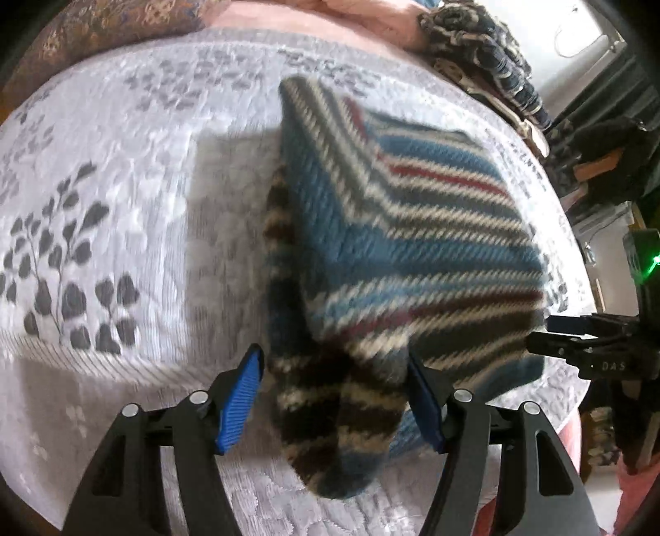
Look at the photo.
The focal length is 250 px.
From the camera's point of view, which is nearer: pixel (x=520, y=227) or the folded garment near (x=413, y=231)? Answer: The folded garment near (x=413, y=231).
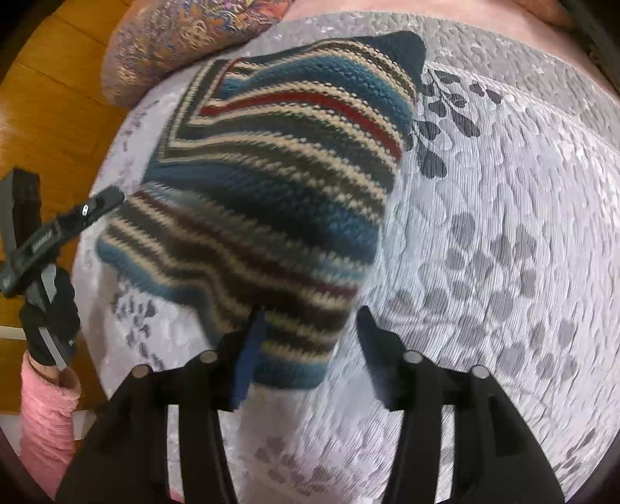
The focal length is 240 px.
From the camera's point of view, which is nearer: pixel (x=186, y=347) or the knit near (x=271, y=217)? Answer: The knit near (x=271, y=217).
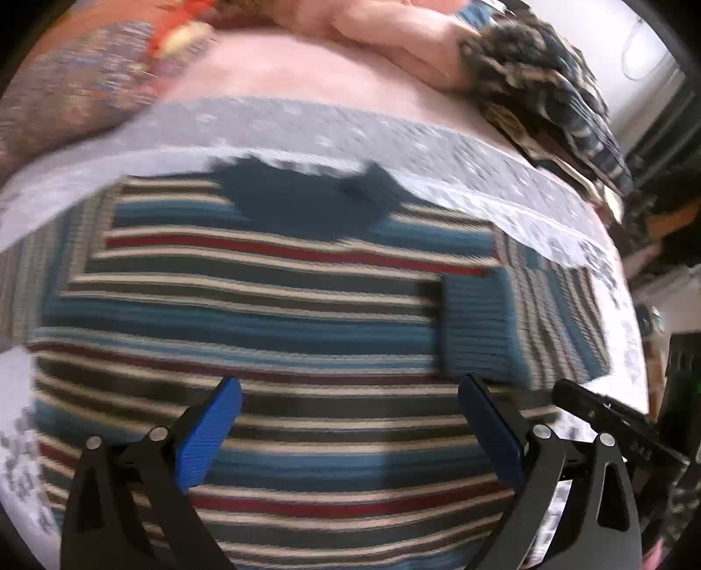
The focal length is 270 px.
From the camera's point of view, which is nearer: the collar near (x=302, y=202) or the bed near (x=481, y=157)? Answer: The collar.
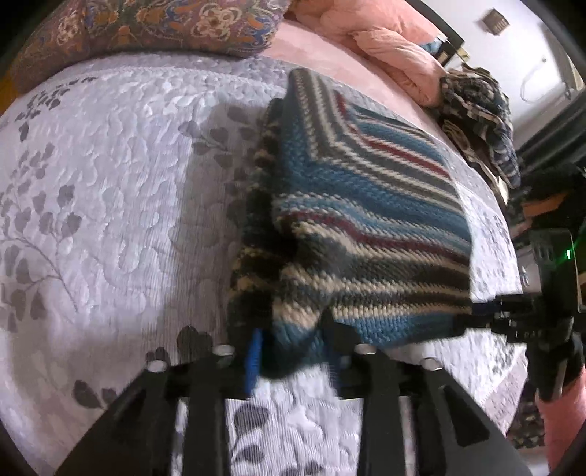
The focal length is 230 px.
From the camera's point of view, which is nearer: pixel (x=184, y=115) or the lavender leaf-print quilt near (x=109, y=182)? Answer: The lavender leaf-print quilt near (x=109, y=182).
